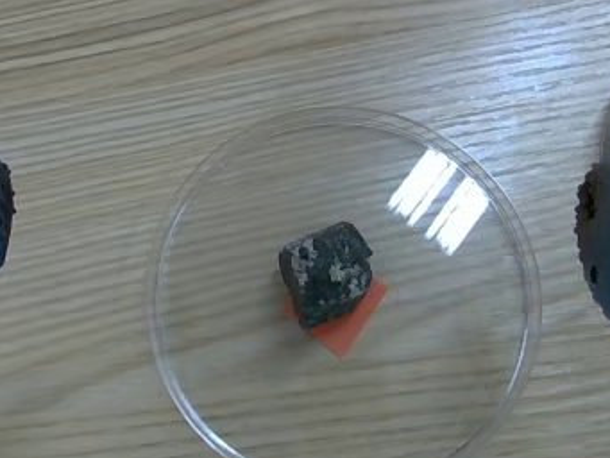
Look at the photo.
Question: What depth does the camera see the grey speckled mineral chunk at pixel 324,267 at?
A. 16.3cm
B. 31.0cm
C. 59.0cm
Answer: A.

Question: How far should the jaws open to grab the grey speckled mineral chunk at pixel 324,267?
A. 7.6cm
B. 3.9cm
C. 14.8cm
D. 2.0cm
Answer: D.

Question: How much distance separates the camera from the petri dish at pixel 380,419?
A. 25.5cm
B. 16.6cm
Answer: B.

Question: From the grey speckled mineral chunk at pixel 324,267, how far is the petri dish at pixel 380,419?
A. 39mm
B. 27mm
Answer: A.

